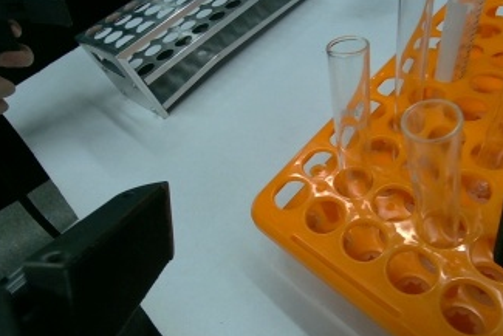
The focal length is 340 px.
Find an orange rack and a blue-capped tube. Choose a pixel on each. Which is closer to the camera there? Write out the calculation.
Orange rack: pixel (441, 296), depth ≈ 12.0 cm
Blue-capped tube: pixel (410, 30), depth ≈ 14.5 cm
Comparison: 12.0 < 14.5
Closer to the camera: orange rack
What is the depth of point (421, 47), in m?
0.150
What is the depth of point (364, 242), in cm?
14.6
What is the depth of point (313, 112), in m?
0.276
